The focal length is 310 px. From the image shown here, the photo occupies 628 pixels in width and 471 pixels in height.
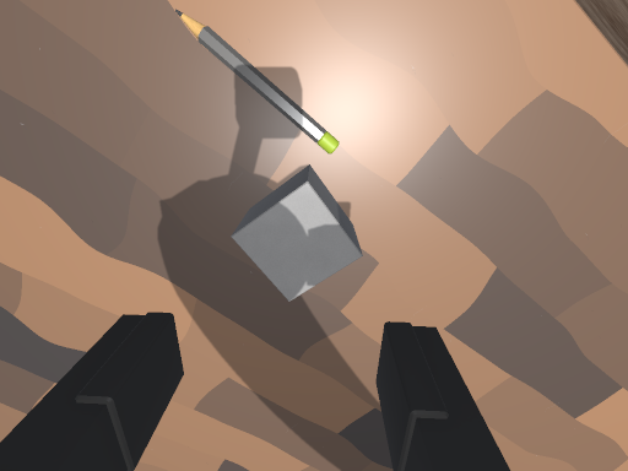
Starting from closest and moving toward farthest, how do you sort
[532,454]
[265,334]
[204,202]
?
[204,202] < [265,334] < [532,454]

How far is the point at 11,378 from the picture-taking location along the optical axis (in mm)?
279

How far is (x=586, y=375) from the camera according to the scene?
27.2 centimetres

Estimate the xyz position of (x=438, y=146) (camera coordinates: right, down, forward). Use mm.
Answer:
(81, -58, 198)

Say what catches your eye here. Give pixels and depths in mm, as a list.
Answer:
- pencil (260, 84): 177 mm
- cube (298, 234): 166 mm

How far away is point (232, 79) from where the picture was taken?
18.4 cm

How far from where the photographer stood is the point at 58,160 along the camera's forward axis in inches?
8.01

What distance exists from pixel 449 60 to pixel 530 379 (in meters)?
0.276

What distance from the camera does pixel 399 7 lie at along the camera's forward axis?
0.558 feet

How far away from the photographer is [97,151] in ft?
0.660

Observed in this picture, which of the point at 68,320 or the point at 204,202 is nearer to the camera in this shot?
the point at 204,202

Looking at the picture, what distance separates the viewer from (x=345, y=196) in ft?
0.693

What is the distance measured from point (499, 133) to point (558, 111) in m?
0.036

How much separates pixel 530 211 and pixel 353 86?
15.0cm

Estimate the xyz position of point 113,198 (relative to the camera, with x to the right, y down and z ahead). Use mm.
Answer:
(-140, -26, 213)

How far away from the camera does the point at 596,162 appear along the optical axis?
20.1 cm

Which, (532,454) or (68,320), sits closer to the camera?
(68,320)

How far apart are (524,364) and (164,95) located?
35.0 centimetres
